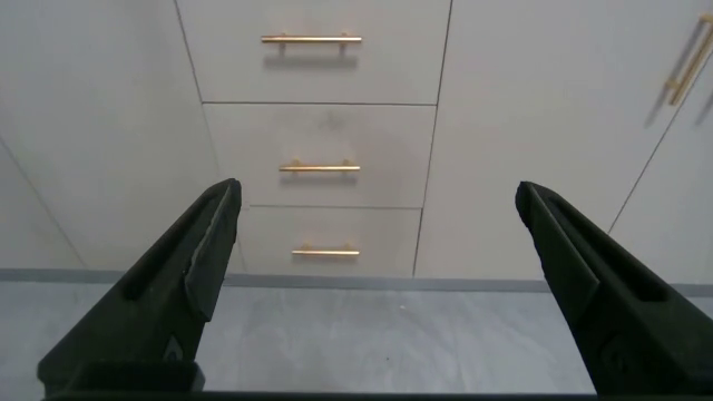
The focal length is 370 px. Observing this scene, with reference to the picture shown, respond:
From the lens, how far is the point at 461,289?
0.931 metres

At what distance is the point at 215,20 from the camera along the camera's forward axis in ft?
1.725

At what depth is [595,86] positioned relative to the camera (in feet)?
1.854

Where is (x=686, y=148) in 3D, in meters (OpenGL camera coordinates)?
(0.585, 0.091, -0.626)

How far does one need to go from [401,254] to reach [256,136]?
1.277ft

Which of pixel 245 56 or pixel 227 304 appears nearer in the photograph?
pixel 245 56

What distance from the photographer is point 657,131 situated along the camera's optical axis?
60.9cm

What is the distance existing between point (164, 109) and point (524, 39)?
1.915ft

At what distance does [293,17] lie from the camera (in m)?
0.522

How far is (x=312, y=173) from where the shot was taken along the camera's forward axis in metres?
0.678

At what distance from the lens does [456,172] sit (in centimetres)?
66.5

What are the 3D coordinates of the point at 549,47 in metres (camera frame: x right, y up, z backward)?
(0.293, 0.228, -0.533)

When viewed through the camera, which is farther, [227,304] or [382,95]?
[227,304]

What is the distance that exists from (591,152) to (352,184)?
1.403 ft

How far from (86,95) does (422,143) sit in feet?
1.893

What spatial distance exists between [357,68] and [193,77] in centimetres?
26.1

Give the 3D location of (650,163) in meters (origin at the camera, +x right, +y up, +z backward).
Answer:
(0.537, 0.068, -0.646)

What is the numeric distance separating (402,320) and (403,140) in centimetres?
46.0

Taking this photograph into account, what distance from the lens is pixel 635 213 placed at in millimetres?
716

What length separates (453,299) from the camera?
3.016 feet

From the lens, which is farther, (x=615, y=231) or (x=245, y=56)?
(x=615, y=231)
